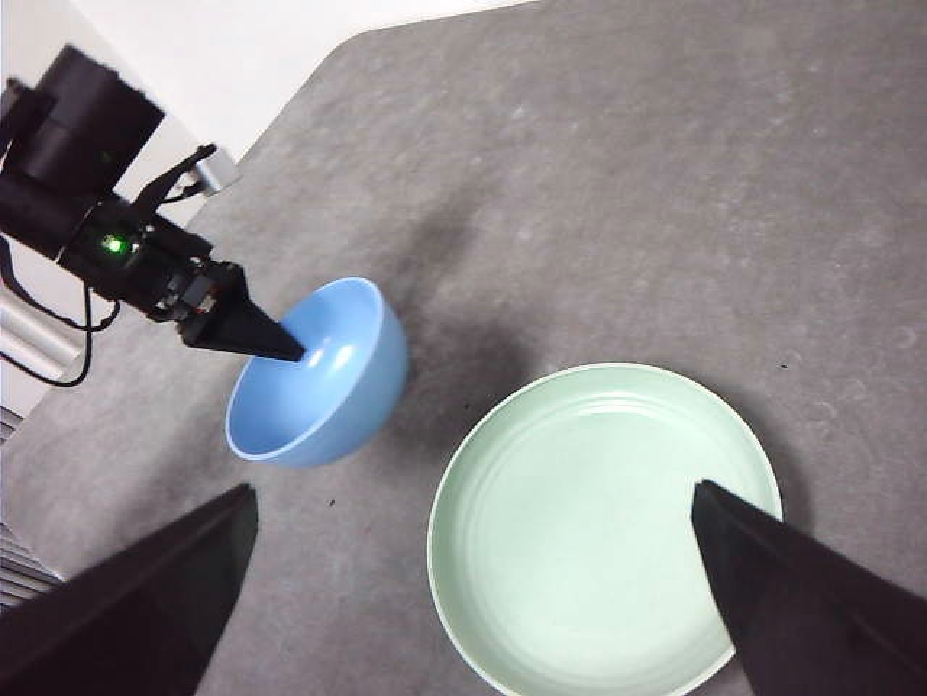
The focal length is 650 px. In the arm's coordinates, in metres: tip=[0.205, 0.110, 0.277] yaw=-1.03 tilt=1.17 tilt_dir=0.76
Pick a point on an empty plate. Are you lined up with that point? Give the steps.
Empty plate: pixel (600, 531)
Going straight down, the gripper lands: below the picture
Offset right in the picture ≈ -0.043 m
Offset up in the picture ≈ 0.112 m
Picture right, in the arm's axes = (cos(yaw), sin(yaw)) = (cos(-1.03), sin(-1.03)) = (0.515, -0.857)
Picture up, in the arm's axes = (-sin(yaw), cos(yaw)) = (0.857, 0.515)
Move = offset right * picture right + offset up * picture up = -0.043 * (0.515, -0.857) + 0.112 * (0.857, 0.515) = (0.074, 0.095) m
Target = tip + move = (0.205, 0.110) + (0.074, 0.095) = (0.279, 0.205) m
Length of the move = sqrt(0.074^2 + 0.095^2) = 0.120 m
Lined up (within 0.02 m)? 0.120 >= 0.02, so no
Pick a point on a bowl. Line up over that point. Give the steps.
Bowl: pixel (320, 370)
Going straight down, the gripper lands: below the picture
Offset right in the picture ≈ -0.222 m
Offset up in the picture ≈ 0.254 m
Picture right, in the arm's axes = (cos(yaw), sin(yaw)) = (cos(-1.03), sin(-1.03)) = (0.515, -0.857)
Picture up, in the arm's axes = (-sin(yaw), cos(yaw)) = (0.857, 0.515)
Move = offset right * picture right + offset up * picture up = -0.222 * (0.515, -0.857) + 0.254 * (0.857, 0.515) = (0.103, 0.321) m
Target = tip + move = (0.205, 0.110) + (0.103, 0.321) = (0.308, 0.431) m
Length of the move = sqrt(0.103^2 + 0.321^2) = 0.337 m
Lined up to begin with (within 0.02 m)? 0.337 >= 0.02, so no
